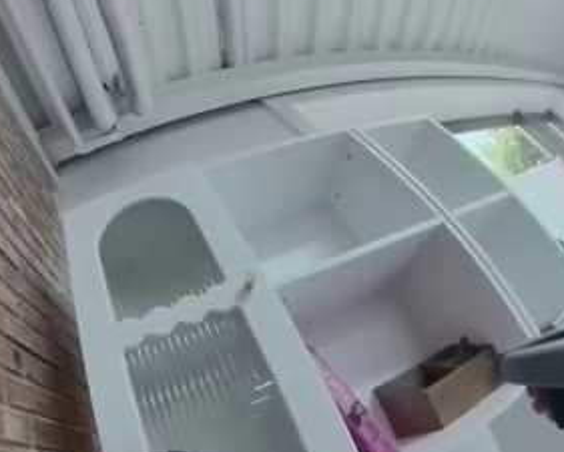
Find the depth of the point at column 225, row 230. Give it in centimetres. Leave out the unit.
50.3
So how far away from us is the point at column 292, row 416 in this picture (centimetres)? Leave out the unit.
32.4
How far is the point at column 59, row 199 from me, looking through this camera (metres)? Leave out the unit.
0.975
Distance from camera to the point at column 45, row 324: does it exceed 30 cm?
yes
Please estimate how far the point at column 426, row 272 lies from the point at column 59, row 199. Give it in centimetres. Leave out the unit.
120.1
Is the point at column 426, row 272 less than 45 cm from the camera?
no
